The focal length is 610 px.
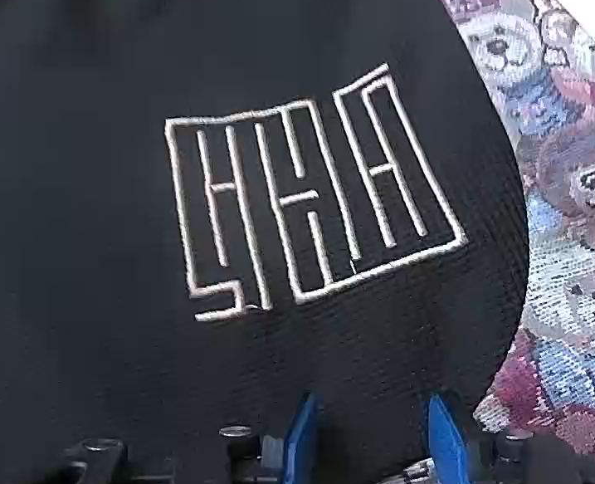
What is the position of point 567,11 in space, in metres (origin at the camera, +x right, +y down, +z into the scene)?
(0.100, -0.090, 0.207)

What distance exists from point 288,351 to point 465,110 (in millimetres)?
97

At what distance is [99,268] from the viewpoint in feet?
0.613

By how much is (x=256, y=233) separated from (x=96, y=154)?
0.067 meters

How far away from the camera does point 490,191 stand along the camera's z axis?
0.181 metres

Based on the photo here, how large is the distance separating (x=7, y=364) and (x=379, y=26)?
0.173 metres

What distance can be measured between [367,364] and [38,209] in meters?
0.121

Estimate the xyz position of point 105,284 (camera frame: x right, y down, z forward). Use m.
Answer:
(-0.060, 0.013, 0.184)

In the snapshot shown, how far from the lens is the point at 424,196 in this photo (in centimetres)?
18.4

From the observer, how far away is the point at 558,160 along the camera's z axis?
182 mm

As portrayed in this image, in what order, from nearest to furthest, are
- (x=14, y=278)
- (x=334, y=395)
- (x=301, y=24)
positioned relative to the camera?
(x=334, y=395) → (x=14, y=278) → (x=301, y=24)

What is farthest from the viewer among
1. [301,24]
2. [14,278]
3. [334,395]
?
[301,24]

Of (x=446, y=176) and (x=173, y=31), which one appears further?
(x=173, y=31)

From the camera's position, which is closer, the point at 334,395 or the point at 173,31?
the point at 334,395

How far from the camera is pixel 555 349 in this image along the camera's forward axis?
158mm

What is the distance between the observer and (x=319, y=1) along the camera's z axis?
22.7cm

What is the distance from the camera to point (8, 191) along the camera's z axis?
0.202 meters

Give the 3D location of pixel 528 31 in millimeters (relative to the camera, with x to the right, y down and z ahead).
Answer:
(83, -79, 207)

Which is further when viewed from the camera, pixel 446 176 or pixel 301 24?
pixel 301 24

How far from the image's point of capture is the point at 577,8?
22.3 centimetres

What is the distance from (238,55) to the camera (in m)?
0.220

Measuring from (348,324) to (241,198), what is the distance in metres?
0.053

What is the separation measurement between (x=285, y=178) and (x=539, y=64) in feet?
0.324
